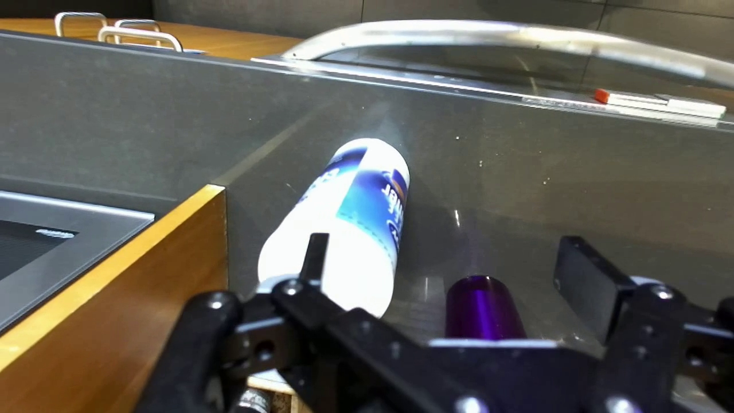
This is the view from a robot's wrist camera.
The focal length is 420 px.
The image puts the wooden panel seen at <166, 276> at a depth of 34.0 cm.
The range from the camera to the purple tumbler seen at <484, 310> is 37.5 cm.
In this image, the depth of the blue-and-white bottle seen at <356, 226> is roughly 22.6 cm.
